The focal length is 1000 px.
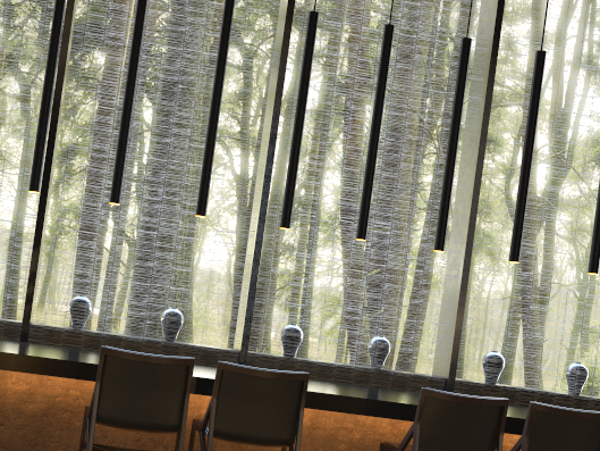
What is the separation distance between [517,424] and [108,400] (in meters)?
2.30

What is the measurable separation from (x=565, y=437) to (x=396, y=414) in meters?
0.87

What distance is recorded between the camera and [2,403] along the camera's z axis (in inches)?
212

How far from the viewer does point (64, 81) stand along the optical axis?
679cm

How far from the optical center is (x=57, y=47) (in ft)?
18.3

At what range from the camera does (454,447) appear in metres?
5.13

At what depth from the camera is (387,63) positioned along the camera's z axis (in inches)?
235

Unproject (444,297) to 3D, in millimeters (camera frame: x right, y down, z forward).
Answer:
(1019, 514, 7266)

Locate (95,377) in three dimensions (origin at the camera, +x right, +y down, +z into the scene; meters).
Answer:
(-1.07, 0.80, 5.17)

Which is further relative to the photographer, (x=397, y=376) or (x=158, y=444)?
(x=397, y=376)

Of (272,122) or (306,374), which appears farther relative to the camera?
(272,122)

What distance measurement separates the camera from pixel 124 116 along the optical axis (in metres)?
5.63

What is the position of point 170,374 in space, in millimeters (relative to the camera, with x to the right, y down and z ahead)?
(-627, 722, 4812)

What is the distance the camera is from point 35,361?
511 cm

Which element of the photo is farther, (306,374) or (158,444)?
(158,444)

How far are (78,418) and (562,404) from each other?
3.68 meters

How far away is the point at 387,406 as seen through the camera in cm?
548

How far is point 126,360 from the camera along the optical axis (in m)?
4.75

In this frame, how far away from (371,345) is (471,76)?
7.07 ft

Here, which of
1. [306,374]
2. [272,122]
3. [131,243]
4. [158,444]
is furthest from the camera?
[131,243]

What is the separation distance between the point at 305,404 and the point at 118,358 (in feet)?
3.77

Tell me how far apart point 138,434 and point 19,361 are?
33.2 inches

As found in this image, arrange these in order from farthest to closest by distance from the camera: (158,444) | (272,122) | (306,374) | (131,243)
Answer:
(131,243)
(272,122)
(158,444)
(306,374)
